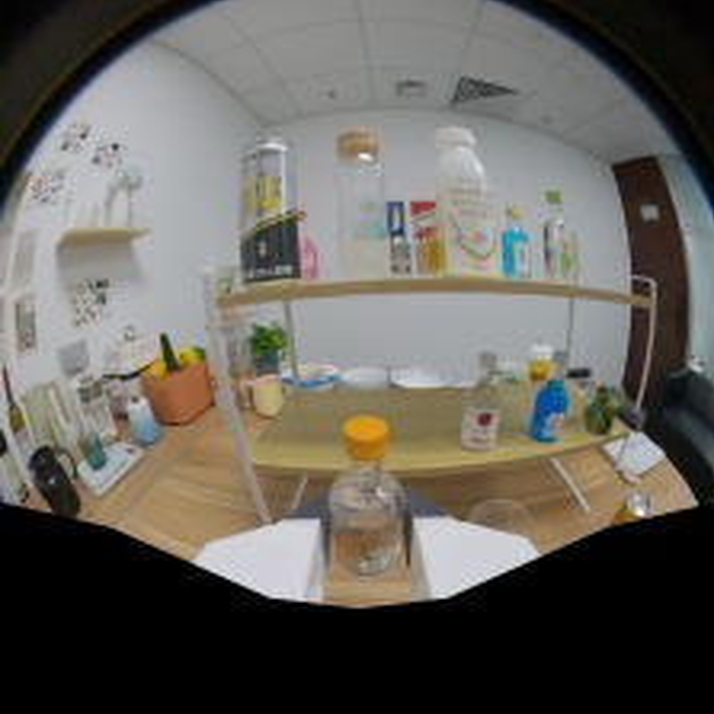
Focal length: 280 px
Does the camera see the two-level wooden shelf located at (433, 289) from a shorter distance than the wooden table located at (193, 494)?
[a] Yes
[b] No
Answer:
a
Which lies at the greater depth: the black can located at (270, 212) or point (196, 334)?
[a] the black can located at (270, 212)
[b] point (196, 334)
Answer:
b
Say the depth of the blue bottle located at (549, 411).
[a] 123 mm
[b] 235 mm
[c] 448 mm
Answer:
b
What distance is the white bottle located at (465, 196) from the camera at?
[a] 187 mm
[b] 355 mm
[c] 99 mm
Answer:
a
